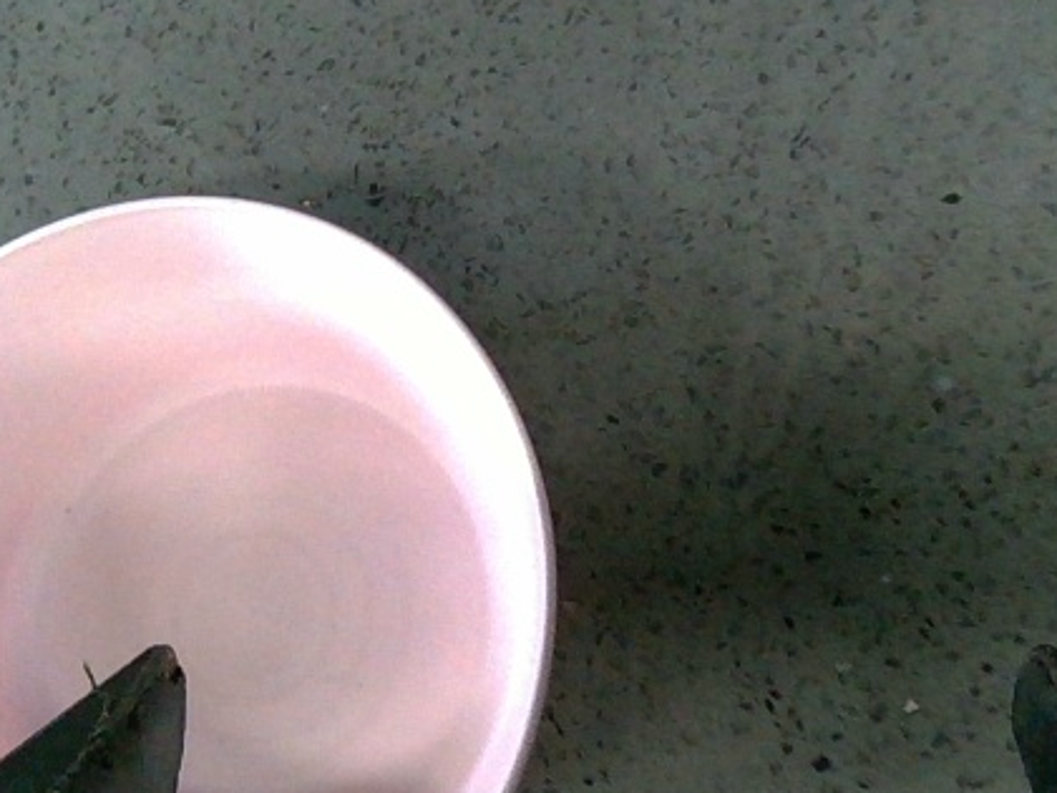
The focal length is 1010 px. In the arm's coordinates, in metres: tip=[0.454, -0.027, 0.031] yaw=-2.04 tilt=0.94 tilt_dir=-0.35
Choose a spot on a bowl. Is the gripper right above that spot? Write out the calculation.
Bowl: pixel (217, 542)
Going straight down, the gripper lands at: (633, 757)
Offset right in the image ≈ -0.074 m
Offset up in the image ≈ 0.038 m
Image right, in the arm's axes = (cos(yaw), sin(yaw)) = (cos(-2.04), sin(-2.04)) = (-0.452, -0.892)
Image up, in the arm's axes = (-sin(yaw), cos(yaw)) = (0.892, -0.452)
Move = offset right × image right + offset up × image up = -0.074 × (-0.452, -0.892) + 0.038 × (0.892, -0.452) = (0.067, 0.049) m
Goal = tip + move = (0.454, -0.027) + (0.067, 0.049) = (0.521, 0.022) m
Distance to move = √(0.067² + 0.049²) = 0.083 m
Lined up (within 0.02 m)? 0.083 ≥ 0.02, so no
